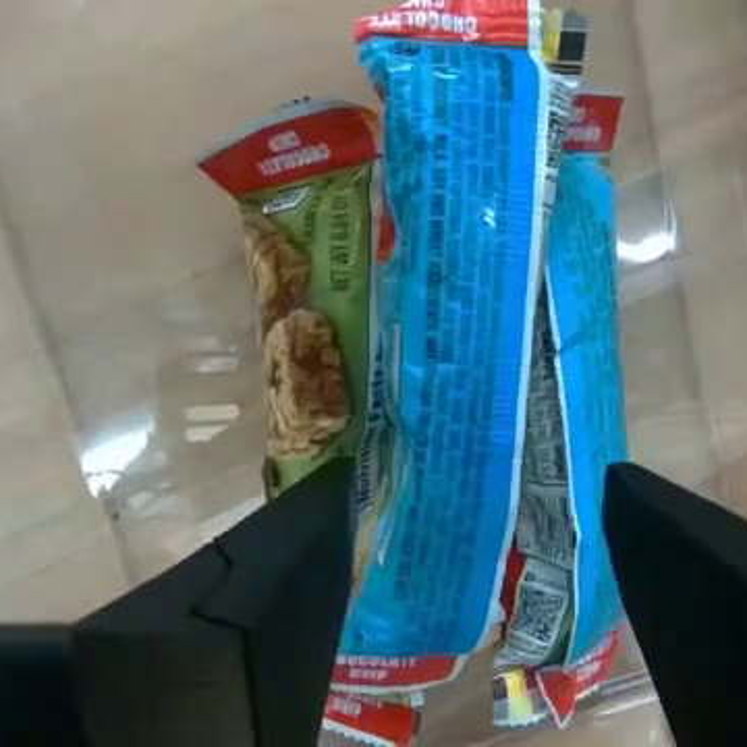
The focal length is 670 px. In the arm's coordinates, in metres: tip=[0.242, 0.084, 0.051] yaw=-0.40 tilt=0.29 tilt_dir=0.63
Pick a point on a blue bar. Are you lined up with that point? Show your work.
Blue bar: at (459, 353)
Going straight down, the gripper lands at: (483, 483)
Gap right in the picture ~ -0.004 m
Gap up in the picture ~ 0.023 m
Picture right, in the arm's axes = (cos(yaw), sin(yaw)) = (cos(-0.40), sin(-0.40)) = (0.921, -0.389)
Picture up, in the arm's axes = (-sin(yaw), cos(yaw)) = (0.389, 0.921)
Move = gap right * picture right + gap up * picture up = -0.004 * (0.921, -0.389) + 0.023 * (0.389, 0.921) = (0.005, 0.023) m
Target = tip + move = (0.242, 0.084) + (0.005, 0.023) = (0.247, 0.107) m
Length of the move = sqrt(0.005**2 + 0.023**2) = 0.024 m
Lined up (within 0.02 m)? 0.024 >= 0.02, so no
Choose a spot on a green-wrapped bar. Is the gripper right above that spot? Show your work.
Green-wrapped bar: at (297, 312)
Going straight down, the gripper lands at: (483, 483)
Gap right in the picture ~ -0.033 m
Gap up in the picture ~ 0.031 m
Picture right, in the arm's axes = (cos(yaw), sin(yaw)) = (cos(-0.40), sin(-0.40)) = (0.921, -0.389)
Picture up, in the arm's axes = (-sin(yaw), cos(yaw)) = (0.389, 0.921)
Move = gap right * picture right + gap up * picture up = -0.033 * (0.921, -0.389) + 0.031 * (0.389, 0.921) = (-0.018, 0.041) m
Target = tip + move = (0.242, 0.084) + (-0.018, 0.041) = (0.224, 0.125) m
Length of the move = sqrt((-0.018)**2 + 0.041**2) = 0.045 m
Lined up (within 0.02 m)? 0.045 >= 0.02, so no
